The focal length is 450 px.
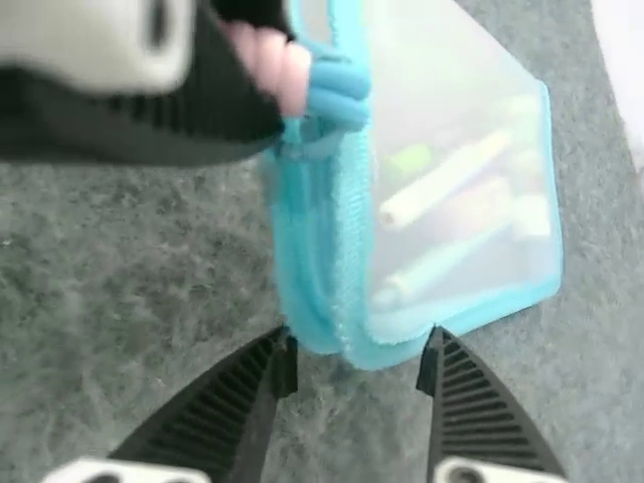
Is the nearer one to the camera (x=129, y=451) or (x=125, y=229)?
(x=129, y=451)

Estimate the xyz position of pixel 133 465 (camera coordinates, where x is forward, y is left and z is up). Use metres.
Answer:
(0.072, 0.031, -0.035)

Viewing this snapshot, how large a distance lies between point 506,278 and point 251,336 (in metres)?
0.157

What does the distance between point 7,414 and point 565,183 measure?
0.323 meters

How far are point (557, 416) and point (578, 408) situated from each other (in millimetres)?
21

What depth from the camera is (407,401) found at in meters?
0.209

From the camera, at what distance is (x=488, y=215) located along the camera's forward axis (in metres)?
0.259

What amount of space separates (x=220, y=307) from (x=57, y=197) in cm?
6.5

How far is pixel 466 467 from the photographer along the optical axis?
72 millimetres

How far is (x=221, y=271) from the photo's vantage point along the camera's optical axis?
171 millimetres

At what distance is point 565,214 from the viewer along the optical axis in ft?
1.000

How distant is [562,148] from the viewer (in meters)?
0.314

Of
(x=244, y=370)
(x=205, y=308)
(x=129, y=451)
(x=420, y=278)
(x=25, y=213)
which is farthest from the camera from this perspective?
(x=420, y=278)

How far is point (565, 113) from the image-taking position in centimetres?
32.2

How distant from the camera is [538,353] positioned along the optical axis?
0.885ft

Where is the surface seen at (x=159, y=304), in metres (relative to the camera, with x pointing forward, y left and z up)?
(0.158, 0.060, -0.022)

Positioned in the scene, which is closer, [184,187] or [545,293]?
[184,187]

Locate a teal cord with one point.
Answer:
(338,93)
